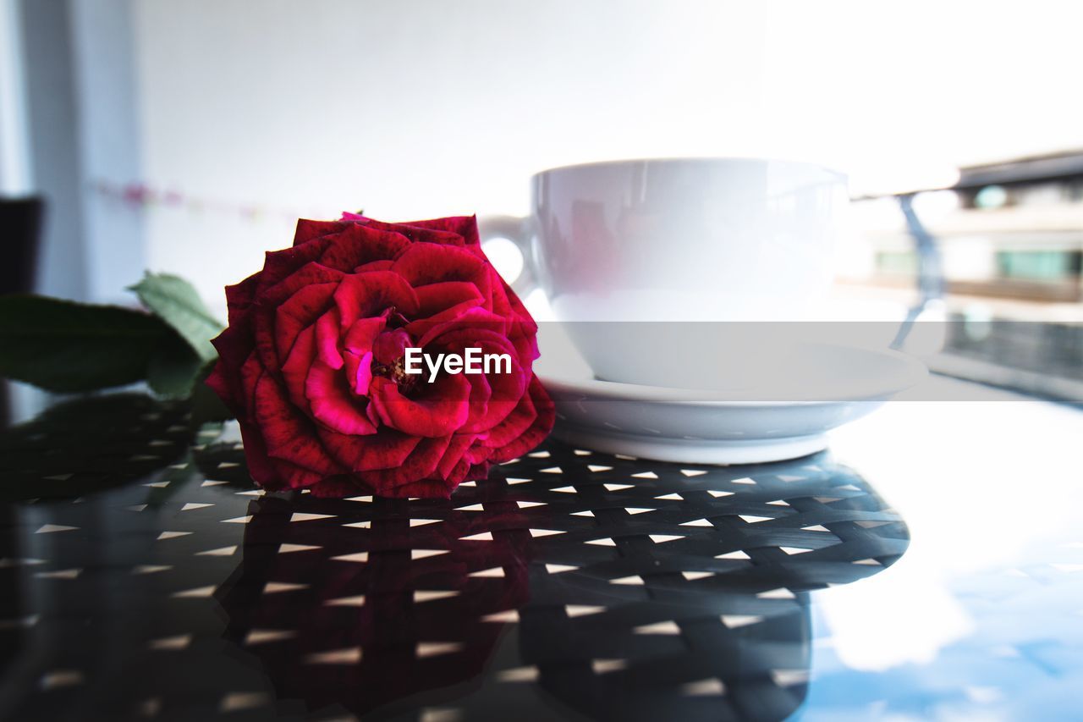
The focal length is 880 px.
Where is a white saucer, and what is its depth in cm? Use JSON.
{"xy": [730, 410], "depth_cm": 26.0}
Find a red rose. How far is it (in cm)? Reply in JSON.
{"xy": [356, 361], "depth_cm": 22.9}
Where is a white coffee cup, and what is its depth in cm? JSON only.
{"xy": [673, 250], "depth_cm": 30.8}
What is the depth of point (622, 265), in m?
0.319
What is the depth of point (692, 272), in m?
0.309
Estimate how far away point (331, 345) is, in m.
0.227
